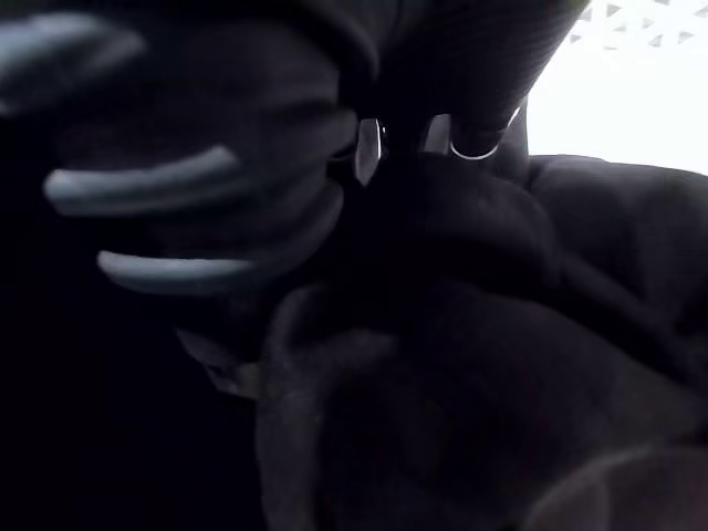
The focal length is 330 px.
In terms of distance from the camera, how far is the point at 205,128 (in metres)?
0.066

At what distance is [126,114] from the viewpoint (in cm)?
6.4

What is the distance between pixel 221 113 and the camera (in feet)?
0.214

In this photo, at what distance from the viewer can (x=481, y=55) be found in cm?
6.2

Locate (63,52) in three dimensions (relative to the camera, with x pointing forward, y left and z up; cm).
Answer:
(5.6, 4.9, 3.9)

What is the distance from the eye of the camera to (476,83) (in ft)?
0.220

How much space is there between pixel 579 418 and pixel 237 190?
65mm

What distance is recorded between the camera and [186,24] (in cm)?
5.7

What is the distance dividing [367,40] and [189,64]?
3.2cm

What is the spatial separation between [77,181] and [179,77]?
0.026m

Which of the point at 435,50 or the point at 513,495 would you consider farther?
the point at 435,50

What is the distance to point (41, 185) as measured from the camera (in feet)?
0.174

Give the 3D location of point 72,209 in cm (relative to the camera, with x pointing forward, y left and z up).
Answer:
(5.3, 4.4, 1.1)

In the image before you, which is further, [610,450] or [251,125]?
[251,125]

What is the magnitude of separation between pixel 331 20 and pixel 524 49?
3.7 centimetres

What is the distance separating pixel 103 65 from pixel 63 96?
0.011 metres

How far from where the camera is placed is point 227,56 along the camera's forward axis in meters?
0.061

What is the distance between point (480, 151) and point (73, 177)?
0.276 ft

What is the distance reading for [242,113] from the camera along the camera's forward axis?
0.217 ft

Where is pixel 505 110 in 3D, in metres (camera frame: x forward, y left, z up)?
(0.074, -0.035, 0.037)
